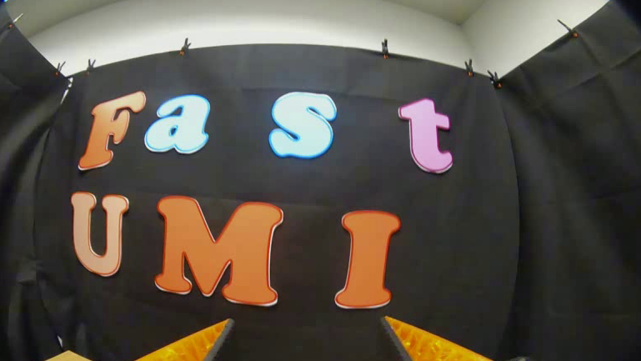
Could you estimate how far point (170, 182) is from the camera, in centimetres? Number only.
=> 72.8
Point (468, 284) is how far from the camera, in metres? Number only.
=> 0.730
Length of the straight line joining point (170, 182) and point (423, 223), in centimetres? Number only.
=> 77.3
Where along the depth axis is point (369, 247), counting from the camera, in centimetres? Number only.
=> 71.5
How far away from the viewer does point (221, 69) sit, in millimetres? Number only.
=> 916
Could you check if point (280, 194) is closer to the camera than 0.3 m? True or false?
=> false
